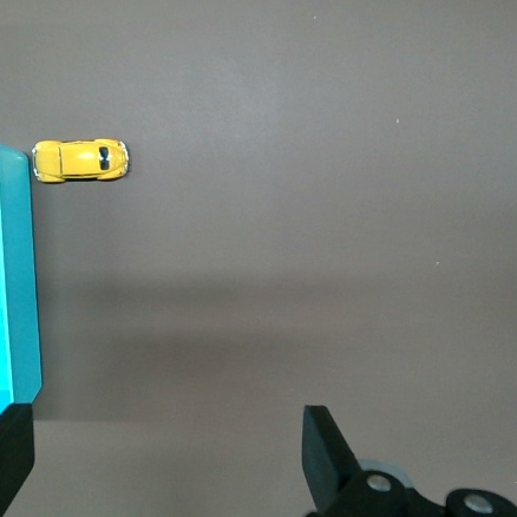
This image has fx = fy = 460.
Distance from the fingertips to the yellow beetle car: 40 cm.
